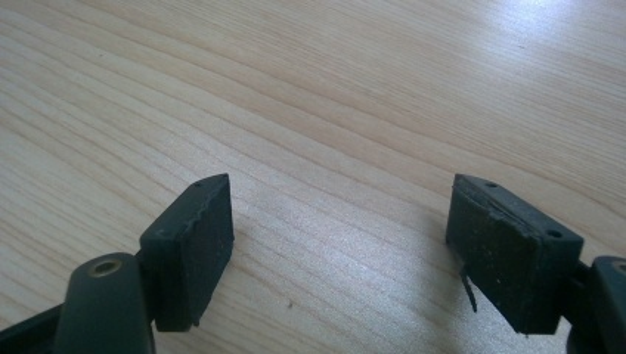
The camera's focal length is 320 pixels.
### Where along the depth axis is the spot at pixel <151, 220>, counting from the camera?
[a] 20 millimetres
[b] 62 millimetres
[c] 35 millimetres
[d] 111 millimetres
[d] 111 millimetres

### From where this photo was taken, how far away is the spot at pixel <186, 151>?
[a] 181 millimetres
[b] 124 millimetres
[b] 124 millimetres

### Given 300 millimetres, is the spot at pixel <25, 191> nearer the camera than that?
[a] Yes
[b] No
[a] Yes

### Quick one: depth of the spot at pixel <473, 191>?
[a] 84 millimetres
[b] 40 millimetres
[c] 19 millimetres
[a] 84 millimetres

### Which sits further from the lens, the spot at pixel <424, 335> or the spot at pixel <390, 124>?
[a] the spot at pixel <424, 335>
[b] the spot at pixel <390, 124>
[b] the spot at pixel <390, 124>

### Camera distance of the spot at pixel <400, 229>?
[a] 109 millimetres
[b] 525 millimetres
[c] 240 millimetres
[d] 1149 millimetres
[a] 109 millimetres

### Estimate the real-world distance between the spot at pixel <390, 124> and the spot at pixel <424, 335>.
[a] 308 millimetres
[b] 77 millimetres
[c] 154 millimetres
[b] 77 millimetres

